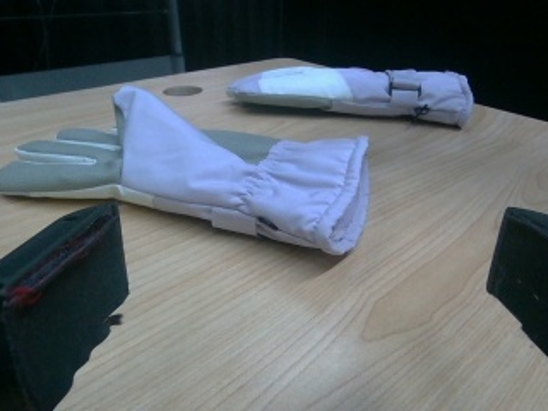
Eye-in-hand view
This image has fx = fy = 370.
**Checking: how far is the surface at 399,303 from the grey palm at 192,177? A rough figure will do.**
It's about 0.13 m.

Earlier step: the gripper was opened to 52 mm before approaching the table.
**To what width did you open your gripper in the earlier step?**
52 mm

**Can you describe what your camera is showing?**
Two padded pale lavender and grey gloves lie on a wood-grain table against a dark background, with the dark jaws of my gripper at the left and right edges.

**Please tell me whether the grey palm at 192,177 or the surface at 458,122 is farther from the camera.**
It's the surface at 458,122.

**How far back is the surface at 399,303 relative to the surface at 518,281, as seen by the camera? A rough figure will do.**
The surface at 399,303 sits 0.09 m further back.

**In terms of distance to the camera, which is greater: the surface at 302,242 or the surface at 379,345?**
The surface at 302,242 is farther.

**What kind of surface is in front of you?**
It is a light wooden tabletop with a visible grain.

